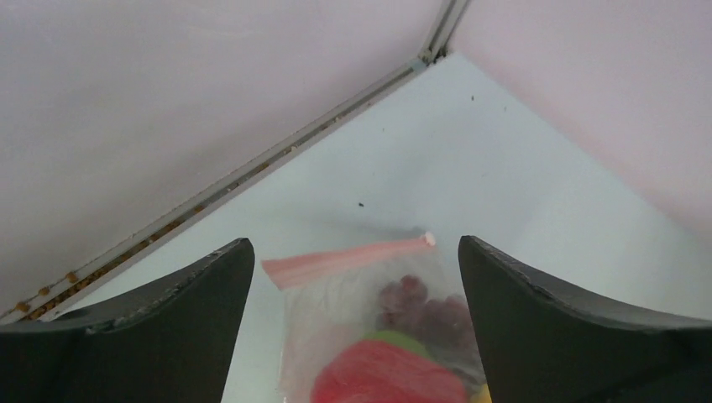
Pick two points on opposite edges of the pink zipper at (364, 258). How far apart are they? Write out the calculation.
True span ≈ 17.2 cm
Edge pixels: (269, 275), (433, 247)
Apparent span = sqrt((433 - 269)^2 + (275 - 247)^2) = 166 px
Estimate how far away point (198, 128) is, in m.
0.33
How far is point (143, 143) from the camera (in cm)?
29.0
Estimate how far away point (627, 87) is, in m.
0.45
